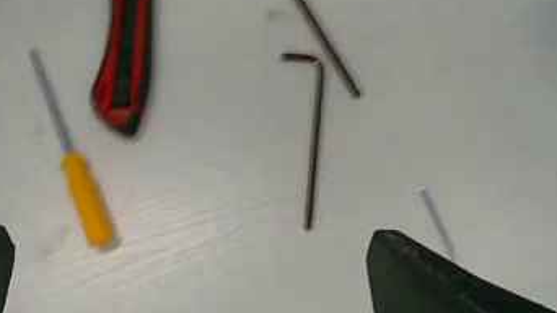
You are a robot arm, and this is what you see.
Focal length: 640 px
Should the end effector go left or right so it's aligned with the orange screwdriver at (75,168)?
left
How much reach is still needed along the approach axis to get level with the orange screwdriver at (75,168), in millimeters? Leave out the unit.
195
